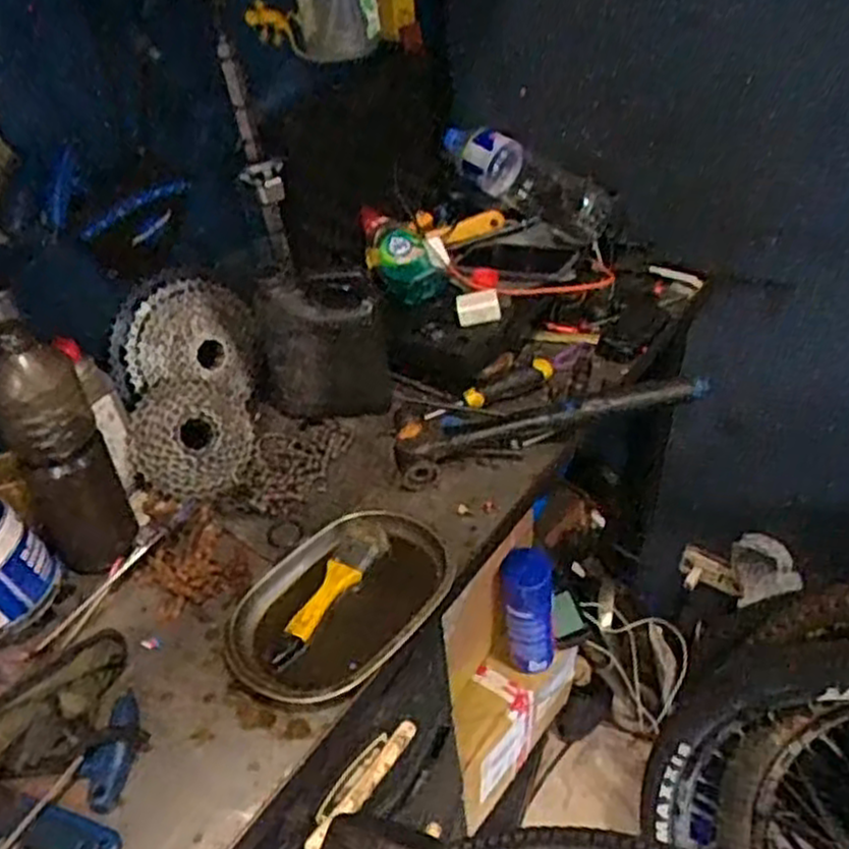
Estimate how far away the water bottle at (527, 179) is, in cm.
109.5
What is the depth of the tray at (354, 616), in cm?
72.1
